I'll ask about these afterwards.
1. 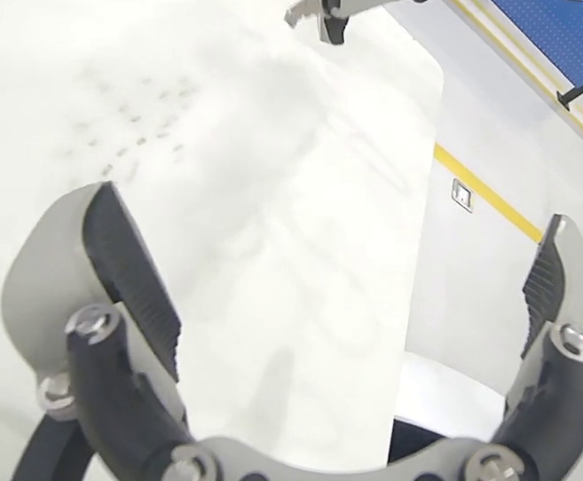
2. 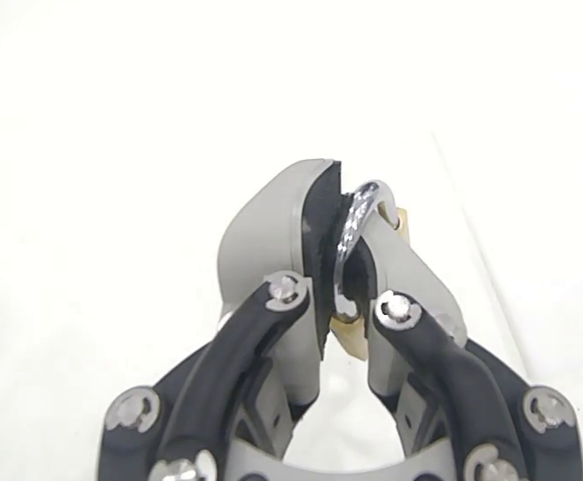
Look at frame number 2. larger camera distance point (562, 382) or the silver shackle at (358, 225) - point (562, 382)
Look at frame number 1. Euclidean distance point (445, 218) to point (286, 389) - 64.5 in
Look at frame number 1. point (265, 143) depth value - 12.9 in
